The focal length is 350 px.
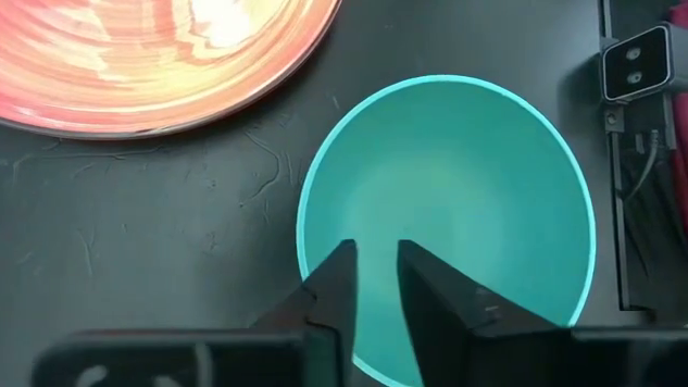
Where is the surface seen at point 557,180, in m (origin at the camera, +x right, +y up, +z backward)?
(0.113, 0.007, -0.184)

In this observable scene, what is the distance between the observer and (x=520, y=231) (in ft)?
0.67

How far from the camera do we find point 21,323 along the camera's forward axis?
0.18m

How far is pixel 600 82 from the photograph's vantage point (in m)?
0.28

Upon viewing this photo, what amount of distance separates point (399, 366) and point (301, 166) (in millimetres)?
126

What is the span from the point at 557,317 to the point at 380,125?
0.437 ft

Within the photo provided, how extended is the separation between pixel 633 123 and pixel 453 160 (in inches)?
6.17

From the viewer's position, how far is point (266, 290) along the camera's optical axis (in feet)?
0.69

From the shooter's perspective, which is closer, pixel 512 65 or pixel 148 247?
pixel 148 247

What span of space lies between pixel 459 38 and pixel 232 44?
159 millimetres

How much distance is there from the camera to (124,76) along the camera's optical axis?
7.72 inches

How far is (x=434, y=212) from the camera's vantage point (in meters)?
0.23

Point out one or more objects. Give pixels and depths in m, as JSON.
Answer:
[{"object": "teal-green bowl", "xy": [474, 215], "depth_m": 0.226}]

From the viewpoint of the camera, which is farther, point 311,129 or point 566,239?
point 311,129

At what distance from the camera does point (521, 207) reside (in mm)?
205

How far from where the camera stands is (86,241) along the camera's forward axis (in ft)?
0.64

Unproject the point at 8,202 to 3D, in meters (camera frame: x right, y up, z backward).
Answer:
(-0.179, -0.005, -0.188)

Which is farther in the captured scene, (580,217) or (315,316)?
(580,217)
